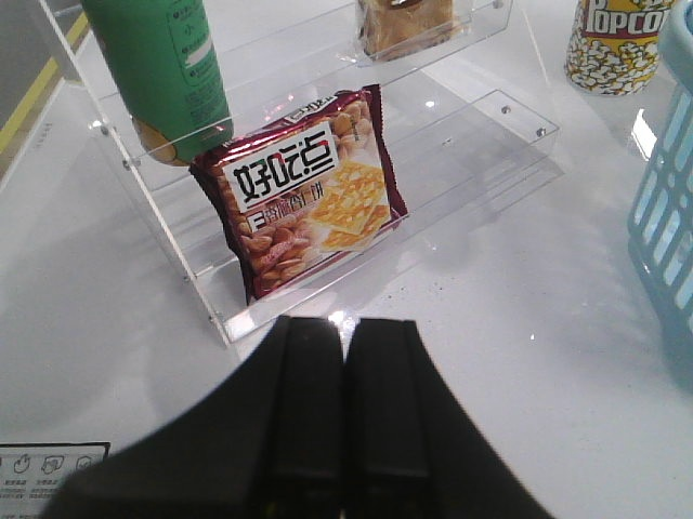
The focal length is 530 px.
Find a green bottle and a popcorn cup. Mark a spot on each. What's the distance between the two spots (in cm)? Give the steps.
Green bottle: pixel (155, 42), depth ≈ 30.2 cm
Popcorn cup: pixel (612, 60), depth ≈ 52.8 cm
Gap in the image plane ≈ 37.5 cm
Depth gap = 52.8 - 30.2 = 22.6 cm
Distance = √(gap in the image plane² + depth gap²) = √(37.5² + 22.6²) = 43.8 cm
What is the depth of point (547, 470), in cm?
32.8
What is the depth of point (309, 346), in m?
0.100
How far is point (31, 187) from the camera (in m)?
0.512
